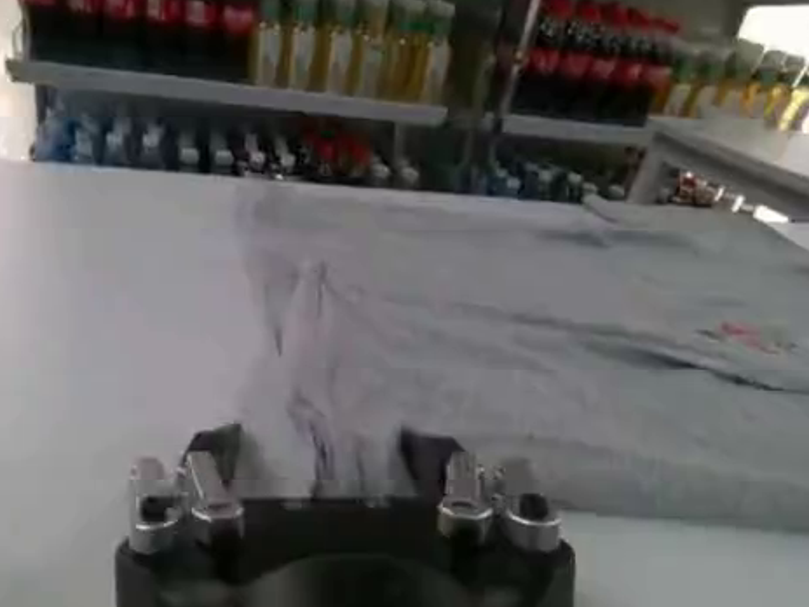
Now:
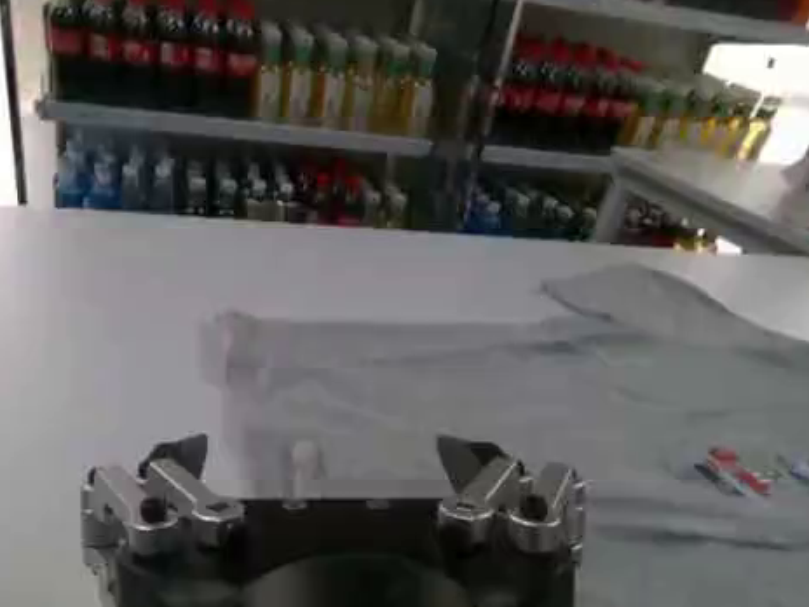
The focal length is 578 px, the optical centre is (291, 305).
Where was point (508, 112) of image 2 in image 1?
[531, 77]
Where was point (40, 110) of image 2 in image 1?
[12, 71]
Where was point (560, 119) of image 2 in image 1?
[588, 85]
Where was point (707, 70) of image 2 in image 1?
[741, 36]
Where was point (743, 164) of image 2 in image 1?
[789, 134]
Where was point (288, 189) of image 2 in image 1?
[289, 161]
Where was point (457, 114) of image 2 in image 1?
[475, 79]
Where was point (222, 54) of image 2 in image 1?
[215, 8]
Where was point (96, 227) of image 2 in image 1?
[49, 183]
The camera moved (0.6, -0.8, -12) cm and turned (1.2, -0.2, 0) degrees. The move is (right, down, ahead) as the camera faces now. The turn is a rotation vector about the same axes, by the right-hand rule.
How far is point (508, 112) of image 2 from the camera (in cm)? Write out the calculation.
In image 1: (531, 77)
Lens distortion: small
With the camera's turn undone = (531, 77) rotated by (-1.2, 0.2, 0) degrees = (531, 91)
Disparity in x = 531 − 508 = 23 px
Pixels from centre = 531 − 291 = 240 px
Depth = (focal length × move right − pixels from centre × move ahead) / disparity = (578 × 0.6 − 240 × (-12)) / 23 = (346.8 − (-2880)) / 23 = 3226.8 / 23 = 140.3 cm
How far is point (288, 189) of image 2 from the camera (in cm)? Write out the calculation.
In image 1: (289, 161)
Lens distortion: small
With the camera's turn undone = (289, 161) rotated by (-1.2, 0.2, 0) degrees = (291, 174)
Disparity in y = 174 − 189 = -15 px
Pixels from centre = 174 − 305 = -131 px
Depth = (focal length × move down − pixels from centre × move ahead) / disparity = (578 × (-0.8) − (-131) × (-12)) / (-15) = (-462.4 − 1572) / (-15) = -2034.4 / (-15) = 135.6 cm
